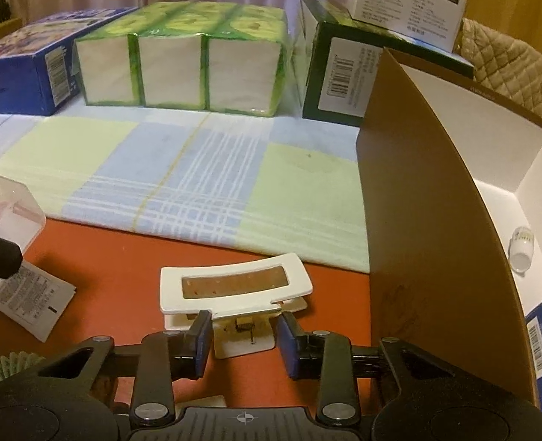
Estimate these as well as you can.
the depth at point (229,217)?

Approximately 240 mm.

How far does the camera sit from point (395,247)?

Approximately 184 mm.

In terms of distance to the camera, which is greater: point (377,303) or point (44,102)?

Point (44,102).

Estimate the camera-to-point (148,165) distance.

Approximately 273 mm.

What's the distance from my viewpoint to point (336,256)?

Approximately 229 mm.

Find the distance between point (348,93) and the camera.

Approximately 344 mm.

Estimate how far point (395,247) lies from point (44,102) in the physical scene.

Approximately 416 mm.

